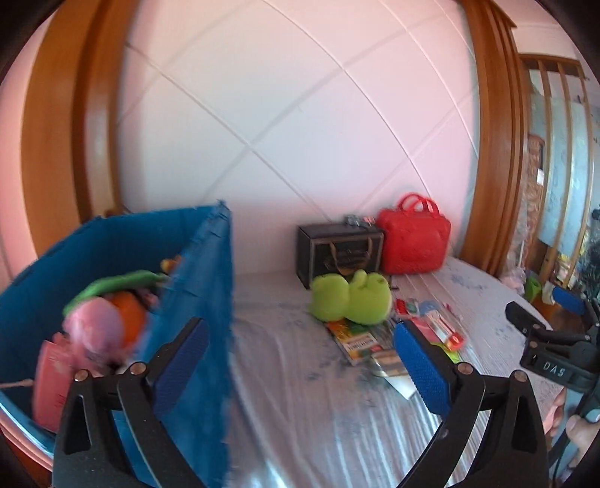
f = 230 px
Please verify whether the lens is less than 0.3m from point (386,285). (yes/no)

No

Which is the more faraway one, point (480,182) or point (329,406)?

point (480,182)

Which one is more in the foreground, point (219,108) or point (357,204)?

point (219,108)

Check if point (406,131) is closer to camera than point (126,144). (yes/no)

No

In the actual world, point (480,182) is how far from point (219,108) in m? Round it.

1.10

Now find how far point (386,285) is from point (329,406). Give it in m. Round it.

0.30

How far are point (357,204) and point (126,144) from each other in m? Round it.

0.80

